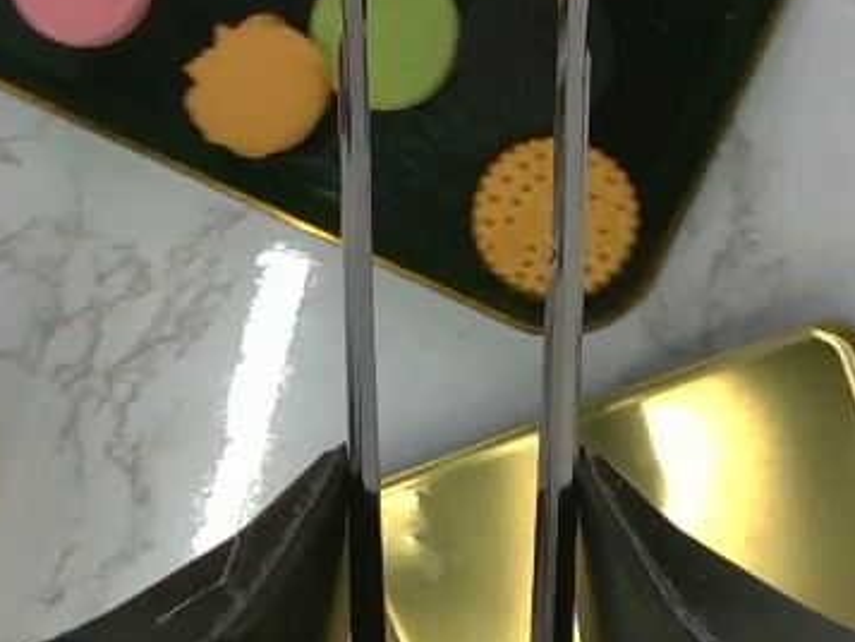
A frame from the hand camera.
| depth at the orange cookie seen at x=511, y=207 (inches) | 10.7 |
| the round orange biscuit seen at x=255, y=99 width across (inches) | 1.6 |
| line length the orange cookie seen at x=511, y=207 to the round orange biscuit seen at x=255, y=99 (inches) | 3.2 |
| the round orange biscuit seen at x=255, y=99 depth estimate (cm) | 27.3 |
